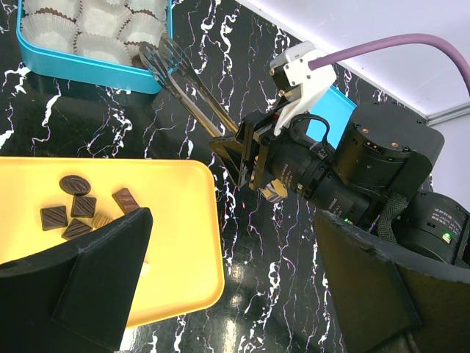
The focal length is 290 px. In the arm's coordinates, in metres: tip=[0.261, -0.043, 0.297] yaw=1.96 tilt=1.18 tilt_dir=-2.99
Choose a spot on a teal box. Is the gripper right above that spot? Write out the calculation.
Teal box: pixel (45, 62)
Spot straight below the gripper: (127, 237)
Offset right in the image ≈ -0.125 m
Offset up in the image ≈ 0.206 m
Image right, in the arm's axes = (cos(yaw), sin(yaw)) = (cos(1.96), sin(1.96)) = (-0.379, 0.925)
Image up, in the arm's axes = (-sin(yaw), cos(yaw)) = (-0.925, -0.379)
Move = offset right * image right + offset up * image up = -0.125 * (-0.379, 0.925) + 0.206 * (-0.925, -0.379) = (-0.143, -0.194) m
Target = tip + move = (0.261, -0.043) + (-0.143, -0.194) = (0.118, -0.237) m
Distance to move = sqrt((-0.143)^2 + (-0.194)^2) = 0.241 m
Lined up (within 0.02 m)? 0.241 >= 0.02, so no
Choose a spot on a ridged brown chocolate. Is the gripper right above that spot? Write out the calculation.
Ridged brown chocolate: pixel (84, 205)
Spot straight below the gripper: (127, 237)
Offset right in the image ≈ -0.060 m
Offset up in the image ≈ 0.036 m
Image right, in the arm's axes = (cos(yaw), sin(yaw)) = (cos(1.96), sin(1.96)) = (-0.379, 0.925)
Image up, in the arm's axes = (-sin(yaw), cos(yaw)) = (-0.925, -0.379)
Move = offset right * image right + offset up * image up = -0.060 * (-0.379, 0.925) + 0.036 * (-0.925, -0.379) = (-0.011, -0.069) m
Target = tip + move = (0.261, -0.043) + (-0.011, -0.069) = (0.250, -0.112) m
Distance to move = sqrt((-0.011)^2 + (-0.069)^2) = 0.070 m
Lined up (within 0.02 m)? 0.070 >= 0.02, so no
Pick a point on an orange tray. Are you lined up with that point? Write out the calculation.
Orange tray: pixel (183, 282)
Spot straight below the gripper: (127, 237)
Offset right in the image ≈ 0.084 m
Offset up in the image ≈ -0.061 m
Image right, in the arm's axes = (cos(yaw), sin(yaw)) = (cos(1.96), sin(1.96)) = (-0.379, 0.925)
Image up, in the arm's axes = (-sin(yaw), cos(yaw)) = (-0.925, -0.379)
Move = offset right * image right + offset up * image up = 0.084 * (-0.379, 0.925) + (-0.061) * (-0.925, -0.379) = (0.025, 0.101) m
Target = tip + move = (0.261, -0.043) + (0.025, 0.101) = (0.286, 0.058) m
Distance to move = sqrt(0.025^2 + 0.101^2) = 0.104 m
Lined up (within 0.02 m)? 0.104 >= 0.02, so no
